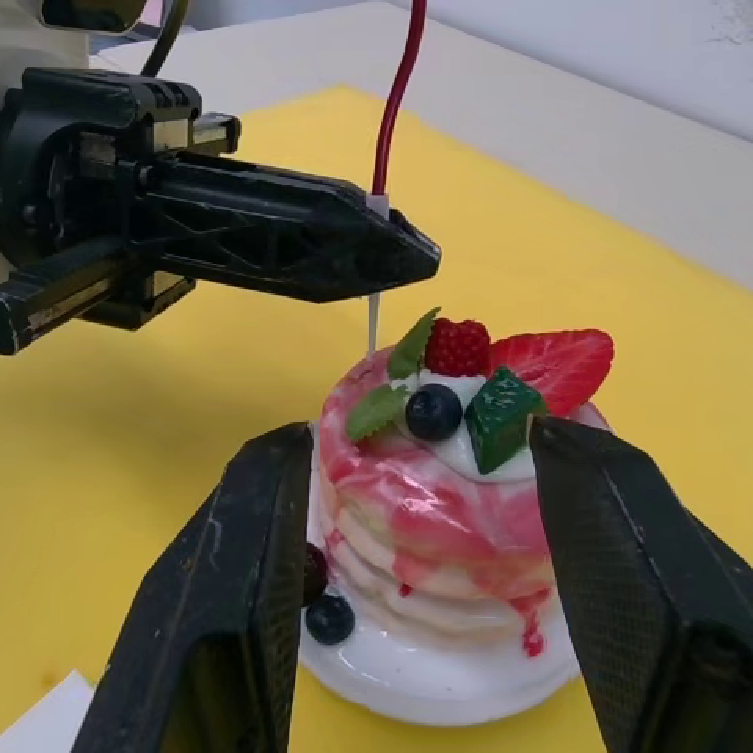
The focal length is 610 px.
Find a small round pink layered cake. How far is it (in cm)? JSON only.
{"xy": [430, 521], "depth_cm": 15.1}
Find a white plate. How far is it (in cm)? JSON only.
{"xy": [407, 681], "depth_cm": 17.2}
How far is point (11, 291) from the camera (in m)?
0.12
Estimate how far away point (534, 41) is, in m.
0.67
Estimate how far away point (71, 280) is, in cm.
13.7
